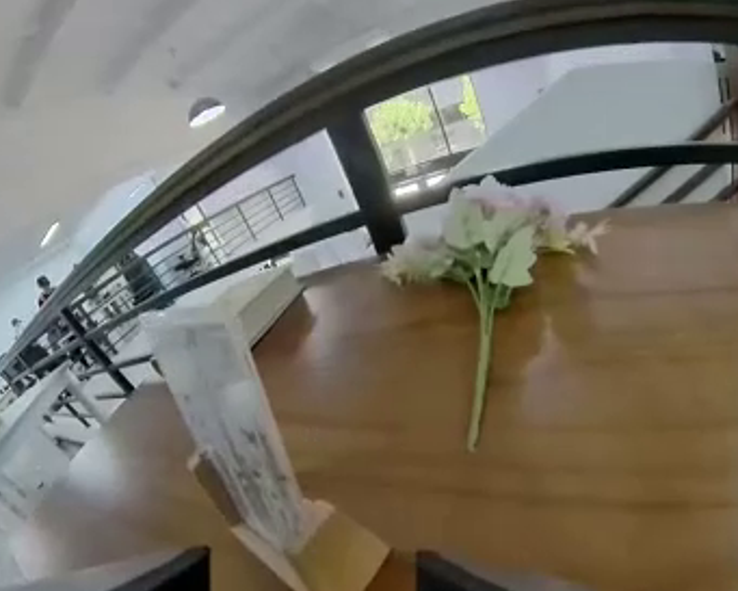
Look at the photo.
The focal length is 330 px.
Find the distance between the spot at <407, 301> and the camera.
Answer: 35.5 centimetres
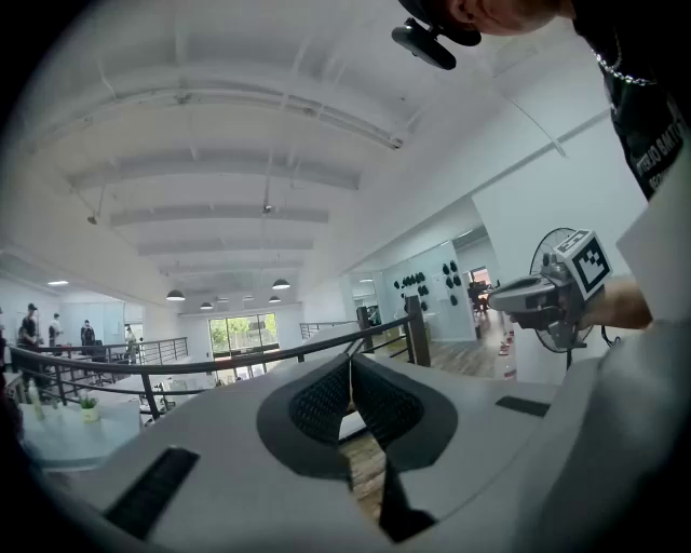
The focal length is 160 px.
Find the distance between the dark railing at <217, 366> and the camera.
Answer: 96.7 centimetres
